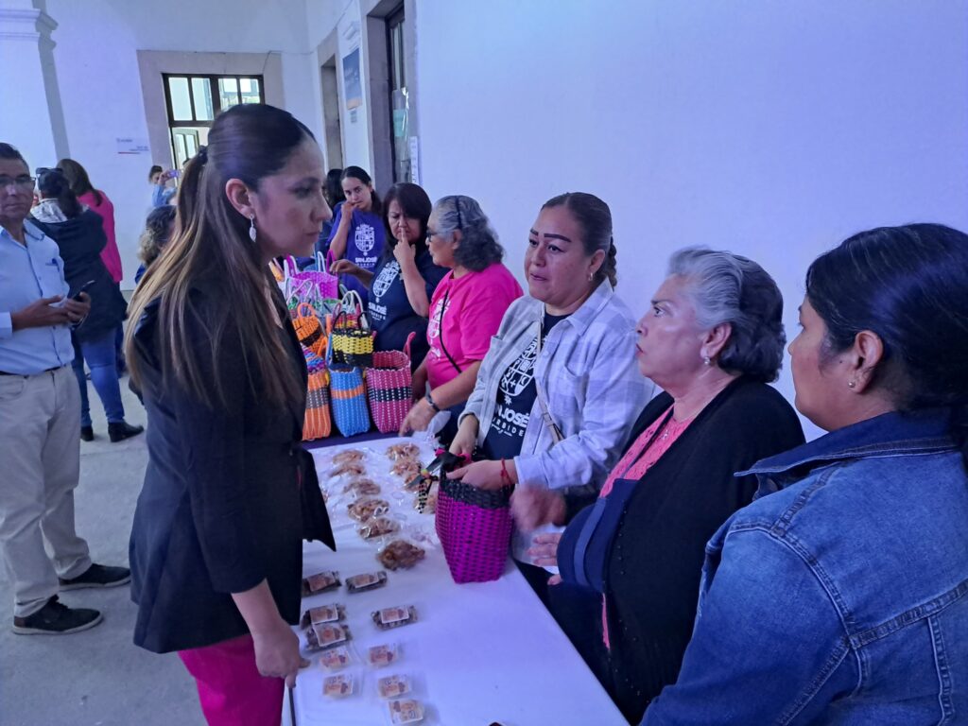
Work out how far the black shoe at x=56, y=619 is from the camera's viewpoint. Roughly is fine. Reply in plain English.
Roughly 2.1 metres.
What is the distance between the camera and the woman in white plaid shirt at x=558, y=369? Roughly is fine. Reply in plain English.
That's 1.6 metres.
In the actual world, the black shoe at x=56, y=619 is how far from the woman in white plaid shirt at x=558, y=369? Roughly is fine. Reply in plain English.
approx 1.7 metres
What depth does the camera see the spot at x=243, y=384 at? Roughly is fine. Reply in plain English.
Its depth is about 1.1 metres.
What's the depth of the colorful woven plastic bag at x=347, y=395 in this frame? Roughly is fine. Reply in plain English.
I'd estimate 2.2 metres.
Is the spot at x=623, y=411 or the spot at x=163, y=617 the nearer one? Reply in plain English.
The spot at x=163, y=617 is the nearer one.
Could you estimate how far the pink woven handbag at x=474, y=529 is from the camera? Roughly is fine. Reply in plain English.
Estimated at 1.4 metres.
